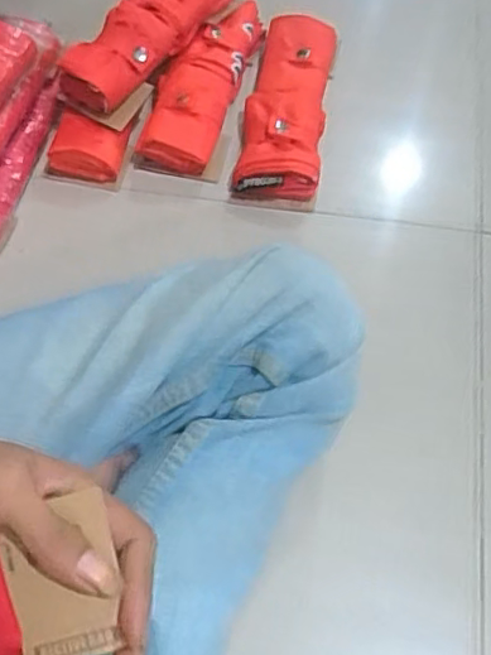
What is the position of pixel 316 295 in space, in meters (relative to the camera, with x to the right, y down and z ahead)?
(0.038, -0.018, 0.412)

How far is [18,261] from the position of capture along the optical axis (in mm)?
550

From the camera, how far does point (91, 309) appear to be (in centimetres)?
40.7

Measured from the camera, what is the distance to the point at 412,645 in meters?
0.451

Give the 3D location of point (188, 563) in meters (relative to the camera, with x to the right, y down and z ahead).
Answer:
(-0.031, 0.125, 0.369)

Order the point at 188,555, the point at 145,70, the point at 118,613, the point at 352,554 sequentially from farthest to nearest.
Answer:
the point at 145,70
the point at 352,554
the point at 188,555
the point at 118,613

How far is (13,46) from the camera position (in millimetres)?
525

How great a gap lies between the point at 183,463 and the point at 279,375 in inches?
2.81

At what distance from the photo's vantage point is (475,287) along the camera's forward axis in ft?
1.837

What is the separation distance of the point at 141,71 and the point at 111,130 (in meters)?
0.053

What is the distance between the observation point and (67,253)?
0.560m

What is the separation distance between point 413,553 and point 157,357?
9.33 inches

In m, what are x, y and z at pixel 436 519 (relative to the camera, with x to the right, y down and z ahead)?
(0.128, 0.133, 0.504)

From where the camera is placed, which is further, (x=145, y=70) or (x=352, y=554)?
(x=145, y=70)

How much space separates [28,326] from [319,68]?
0.376m

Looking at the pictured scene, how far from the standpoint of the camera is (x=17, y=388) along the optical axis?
0.375 metres

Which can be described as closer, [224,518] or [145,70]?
[224,518]

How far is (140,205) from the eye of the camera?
58.8 centimetres

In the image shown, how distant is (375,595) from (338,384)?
15.9 centimetres

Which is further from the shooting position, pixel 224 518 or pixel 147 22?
pixel 147 22

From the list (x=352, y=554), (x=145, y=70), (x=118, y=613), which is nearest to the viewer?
(x=118, y=613)

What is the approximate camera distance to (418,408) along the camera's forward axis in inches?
21.23

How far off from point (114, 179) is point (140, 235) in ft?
0.193
